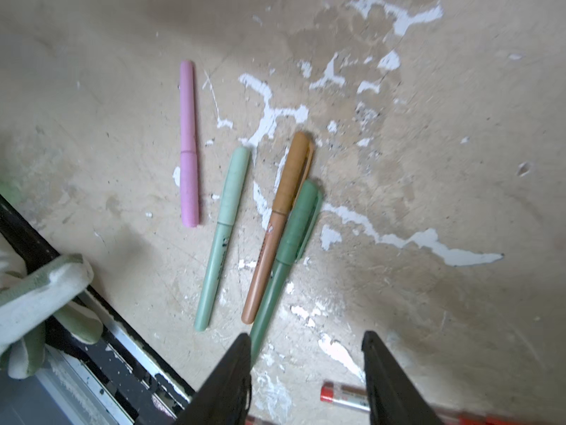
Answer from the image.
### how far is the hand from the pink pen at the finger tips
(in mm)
174

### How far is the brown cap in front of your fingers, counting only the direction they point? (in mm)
104

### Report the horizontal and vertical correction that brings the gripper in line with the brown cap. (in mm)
left: 7, up: 34

